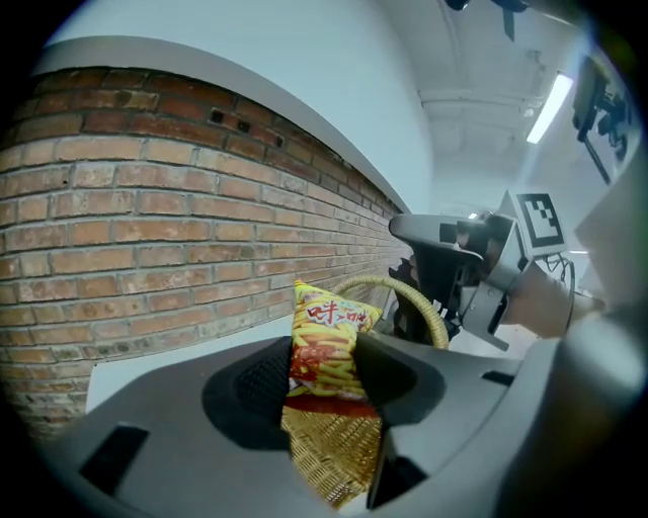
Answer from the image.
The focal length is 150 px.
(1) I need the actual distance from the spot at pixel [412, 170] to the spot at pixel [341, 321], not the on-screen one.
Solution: Approx. 147.5 cm.
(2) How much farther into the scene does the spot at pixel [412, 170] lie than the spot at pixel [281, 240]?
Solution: Approx. 57.0 cm.
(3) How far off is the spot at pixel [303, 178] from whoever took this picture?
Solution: Approx. 49.7 cm.
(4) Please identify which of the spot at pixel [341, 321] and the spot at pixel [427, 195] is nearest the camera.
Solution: The spot at pixel [341, 321].
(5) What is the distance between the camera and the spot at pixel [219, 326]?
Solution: Approx. 39.6 cm.
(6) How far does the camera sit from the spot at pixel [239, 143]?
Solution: Approx. 31.1 cm.
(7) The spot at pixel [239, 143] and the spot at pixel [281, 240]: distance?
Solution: Approx. 31.6 cm.
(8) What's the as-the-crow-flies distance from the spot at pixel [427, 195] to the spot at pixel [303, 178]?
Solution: Approx. 253.0 cm.
